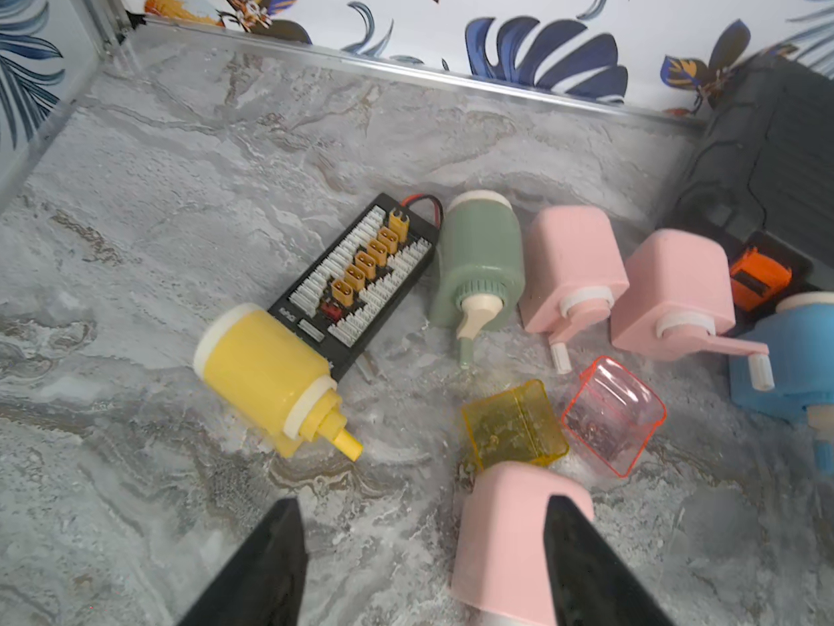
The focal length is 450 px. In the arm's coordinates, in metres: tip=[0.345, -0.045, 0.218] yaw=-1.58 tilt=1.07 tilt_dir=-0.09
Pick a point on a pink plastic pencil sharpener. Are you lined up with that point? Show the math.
Pink plastic pencil sharpener: pixel (509, 557)
Going straight down, the gripper lands at: (372, 566)
Offset right in the picture: about 0.060 m
Offset up in the picture: about 0.002 m
Picture right, in the arm's axes = (cos(yaw), sin(yaw)) = (cos(-1.58), sin(-1.58)) = (-0.009, -1.000)
Picture up, in the arm's axes = (-sin(yaw), cos(yaw)) = (1.000, -0.009)
Move = offset right * picture right + offset up * picture up = 0.060 * (-0.009, -1.000) + 0.002 * (1.000, -0.009) = (0.001, -0.060) m
Goal = tip + move = (0.345, -0.045) + (0.001, -0.060) = (0.346, -0.105) m
Length of the move = sqrt(0.001^2 + (-0.060)^2) = 0.060 m
Lined up (within 0.02 m)? 0.060 >= 0.02, so no
